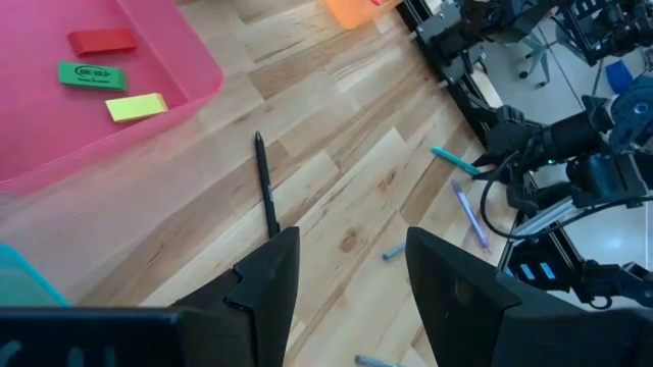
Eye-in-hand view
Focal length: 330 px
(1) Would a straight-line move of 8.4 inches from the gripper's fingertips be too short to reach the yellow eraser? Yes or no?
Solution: yes
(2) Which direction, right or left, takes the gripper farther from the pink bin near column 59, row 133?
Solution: right
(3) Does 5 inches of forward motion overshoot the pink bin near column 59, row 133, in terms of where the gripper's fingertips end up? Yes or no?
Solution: no
